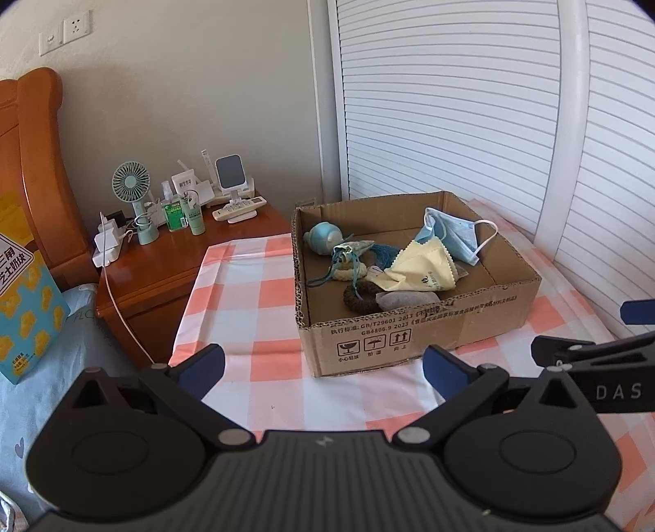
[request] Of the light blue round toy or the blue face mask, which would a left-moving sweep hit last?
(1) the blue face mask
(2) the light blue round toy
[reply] 2
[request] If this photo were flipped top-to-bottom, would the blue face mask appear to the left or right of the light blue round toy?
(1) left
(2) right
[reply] 2
